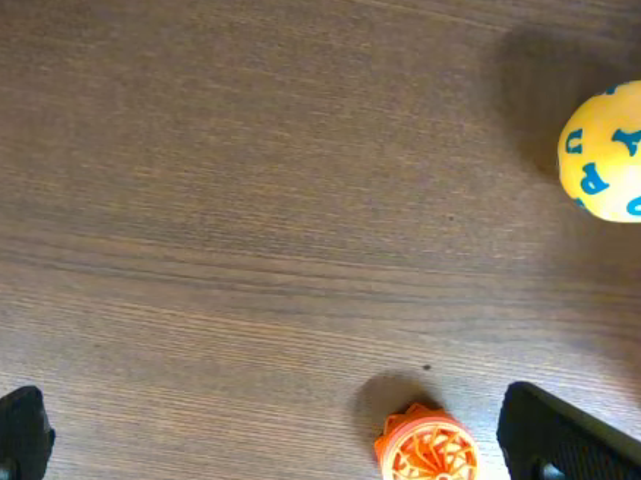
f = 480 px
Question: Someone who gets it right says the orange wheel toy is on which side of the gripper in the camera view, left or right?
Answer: right

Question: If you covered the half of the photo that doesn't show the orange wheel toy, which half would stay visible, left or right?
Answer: right

